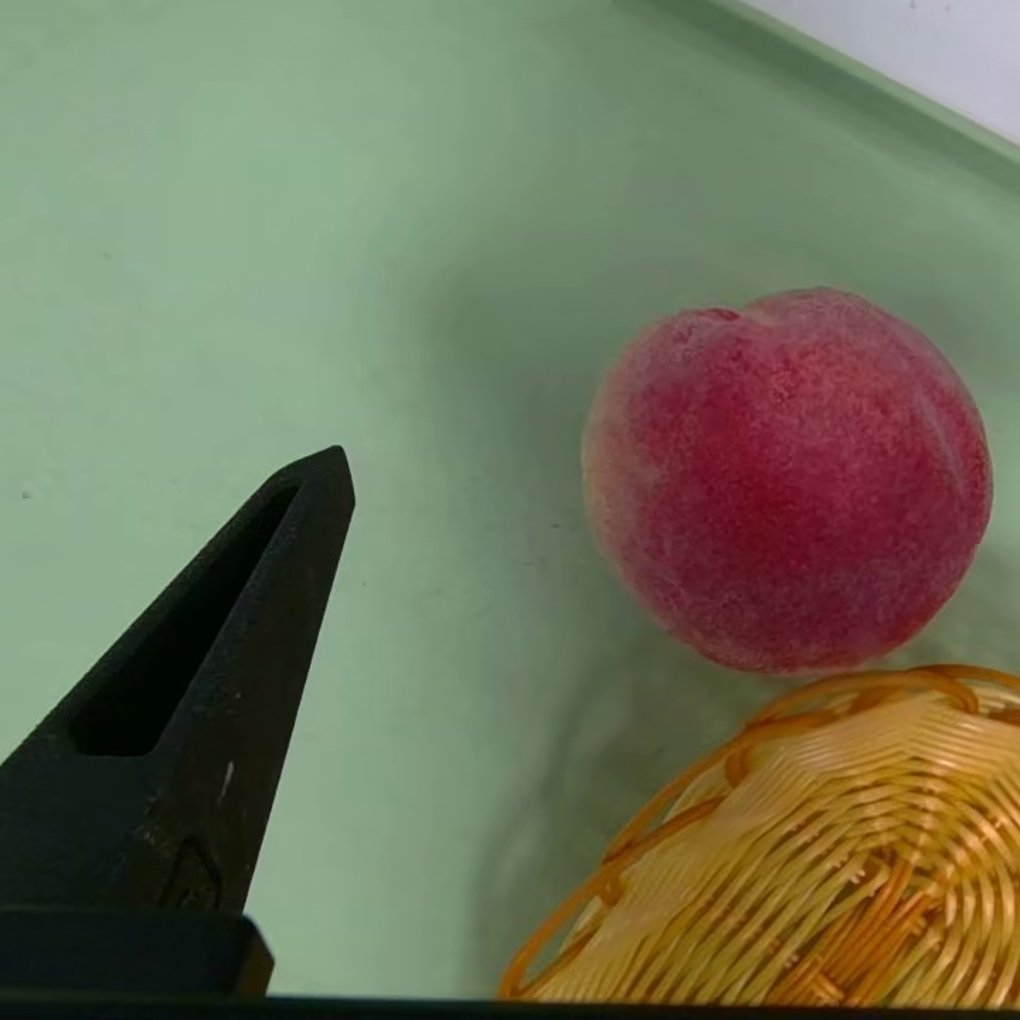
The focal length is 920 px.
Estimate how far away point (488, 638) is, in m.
0.215
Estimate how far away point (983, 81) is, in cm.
19.6
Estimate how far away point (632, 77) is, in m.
0.205
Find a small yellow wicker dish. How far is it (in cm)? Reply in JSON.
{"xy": [910, 866], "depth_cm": 18.8}
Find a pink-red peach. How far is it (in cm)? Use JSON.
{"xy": [791, 475], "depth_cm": 13.4}
